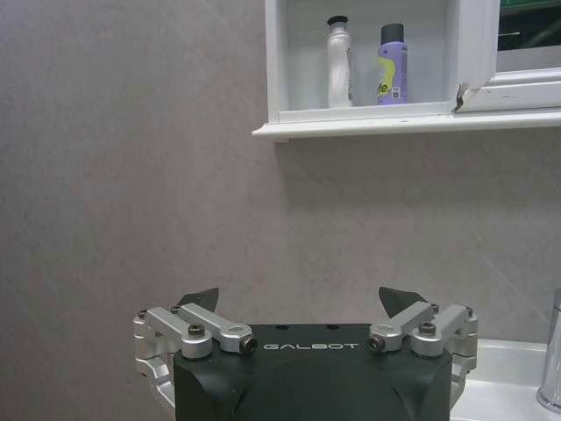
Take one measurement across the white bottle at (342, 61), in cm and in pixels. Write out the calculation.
Actual span: about 3.5 cm
Opposite edges: (328, 62), (350, 61)
Apparent span = sqrt((350 - 328)^2 + (62 - 61)^2) = 22 px
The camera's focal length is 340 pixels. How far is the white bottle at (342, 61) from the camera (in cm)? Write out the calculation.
Distance = focal length * actual span / apparent span = 340 * 3.5 / 22 = 54.1 cm
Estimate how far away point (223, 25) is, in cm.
64.1
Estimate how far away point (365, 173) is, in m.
0.616
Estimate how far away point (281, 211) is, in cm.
66.4
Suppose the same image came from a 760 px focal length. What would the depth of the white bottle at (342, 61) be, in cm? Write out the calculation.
Distance = focal length * actual span / apparent span = 760 * 3.5 / 22 = 120.9 cm
